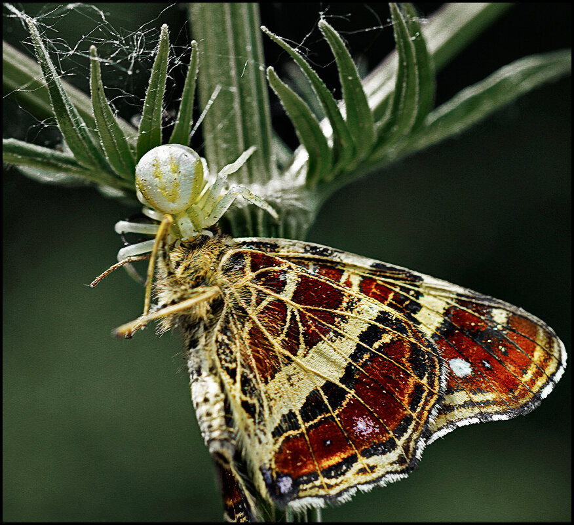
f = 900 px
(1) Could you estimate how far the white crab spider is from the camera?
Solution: I'd estimate 4.5 cm.
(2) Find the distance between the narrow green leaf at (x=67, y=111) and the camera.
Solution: The depth is 4.3 cm.
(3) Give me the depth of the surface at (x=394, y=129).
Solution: Close to 4.9 cm.
